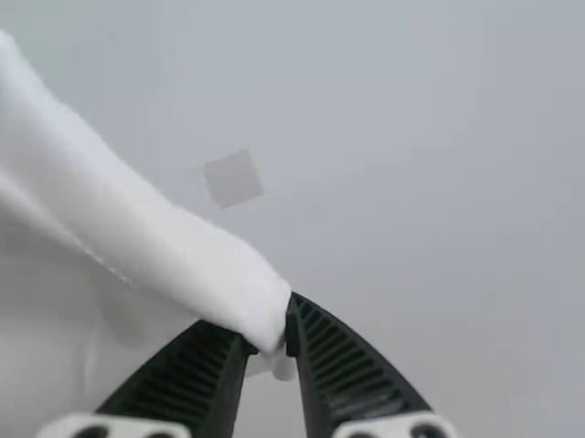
The estimated depth of point [472, 234] from the camera is 0.365m.
The distance between the lens and point [448, 44] is 0.379m.
Seen from the camera, point [417, 266] lies at a depth of 0.366m.
Relative to the camera, point [479, 250] sits at a depth of 0.363m.
Point [448, 44] lies at a distance from point [472, 234] of about 0.175m.
As the crow flies, point [417, 266] to point [461, 198] is 0.073m.
From where the picture was taken, point [462, 67] is about 0.378m away.
